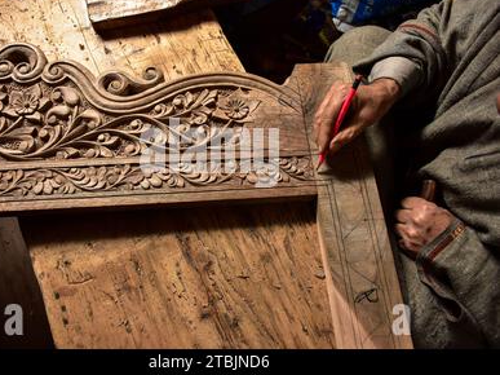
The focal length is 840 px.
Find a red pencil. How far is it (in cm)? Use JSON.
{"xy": [341, 115], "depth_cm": 111.7}
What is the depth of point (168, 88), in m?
1.17
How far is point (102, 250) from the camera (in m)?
1.15
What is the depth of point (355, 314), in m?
1.09
